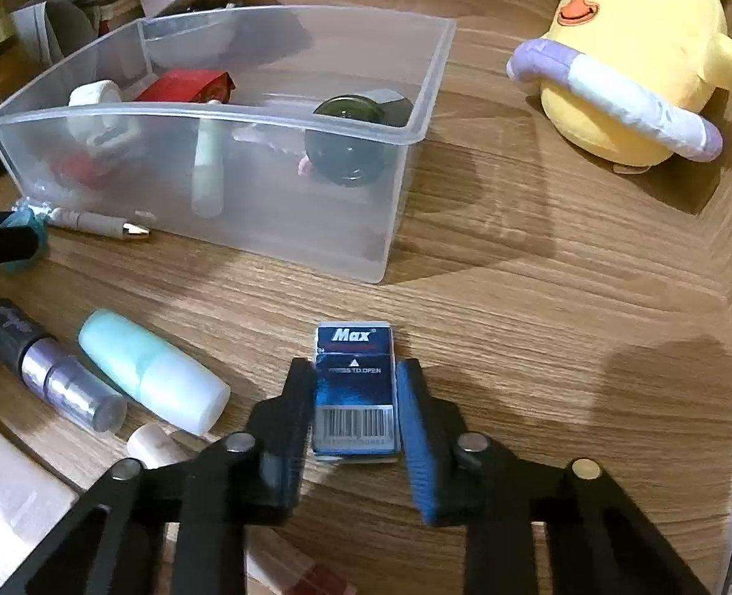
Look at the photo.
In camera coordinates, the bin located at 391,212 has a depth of 4.8 in.
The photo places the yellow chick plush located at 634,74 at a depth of 5.6 in.
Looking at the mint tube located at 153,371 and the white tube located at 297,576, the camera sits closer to the white tube.
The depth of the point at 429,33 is 7.5 in.
